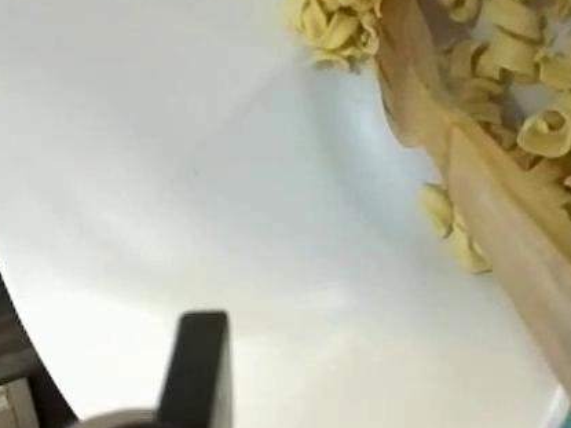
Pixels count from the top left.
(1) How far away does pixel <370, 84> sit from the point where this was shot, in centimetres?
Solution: 44.0cm
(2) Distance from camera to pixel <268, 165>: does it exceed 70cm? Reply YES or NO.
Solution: NO
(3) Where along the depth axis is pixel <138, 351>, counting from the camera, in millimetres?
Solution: 418mm
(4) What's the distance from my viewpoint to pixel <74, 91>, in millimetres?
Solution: 426mm
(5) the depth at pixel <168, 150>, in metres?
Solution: 0.439m
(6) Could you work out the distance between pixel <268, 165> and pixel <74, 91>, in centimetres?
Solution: 8.8cm
